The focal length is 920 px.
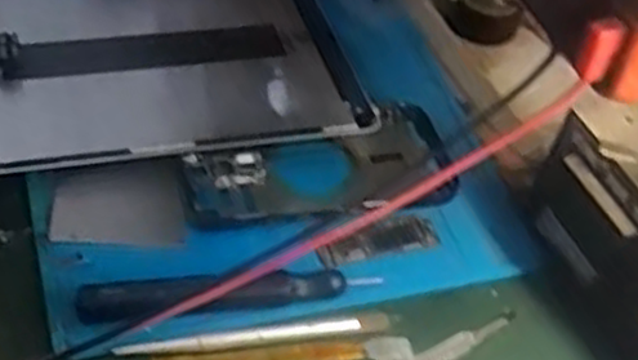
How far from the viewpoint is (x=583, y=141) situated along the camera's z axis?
1.427 ft

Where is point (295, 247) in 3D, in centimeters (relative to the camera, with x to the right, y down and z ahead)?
(-1.0, 2.8, 38.8)

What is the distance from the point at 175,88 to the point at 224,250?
0.124 metres

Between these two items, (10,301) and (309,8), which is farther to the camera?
(309,8)

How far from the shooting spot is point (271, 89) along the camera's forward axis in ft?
1.762

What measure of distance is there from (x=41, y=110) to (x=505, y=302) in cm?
27.2

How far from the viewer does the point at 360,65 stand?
0.555m

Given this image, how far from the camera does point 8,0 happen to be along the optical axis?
0.562 metres

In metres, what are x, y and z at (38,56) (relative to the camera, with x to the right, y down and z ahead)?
(-0.158, -0.070, 0.506)

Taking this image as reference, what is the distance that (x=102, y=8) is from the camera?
0.577 metres

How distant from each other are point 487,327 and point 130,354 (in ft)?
0.556

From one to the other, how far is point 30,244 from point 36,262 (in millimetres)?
13

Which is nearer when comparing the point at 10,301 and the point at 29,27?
the point at 10,301

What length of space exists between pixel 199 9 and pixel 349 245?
21.2 centimetres

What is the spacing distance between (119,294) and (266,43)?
19.3 cm

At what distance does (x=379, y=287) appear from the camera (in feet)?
1.465

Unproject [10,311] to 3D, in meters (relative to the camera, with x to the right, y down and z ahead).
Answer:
(-0.142, 0.061, 0.414)

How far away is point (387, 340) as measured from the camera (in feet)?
1.422

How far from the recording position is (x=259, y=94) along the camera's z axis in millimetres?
536

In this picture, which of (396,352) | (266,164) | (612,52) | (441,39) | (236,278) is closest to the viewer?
(612,52)

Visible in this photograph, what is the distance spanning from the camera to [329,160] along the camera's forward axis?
19.37 inches

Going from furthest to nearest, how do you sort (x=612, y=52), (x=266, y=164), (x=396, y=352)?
(x=266, y=164) > (x=396, y=352) > (x=612, y=52)

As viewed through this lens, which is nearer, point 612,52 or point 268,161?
point 612,52
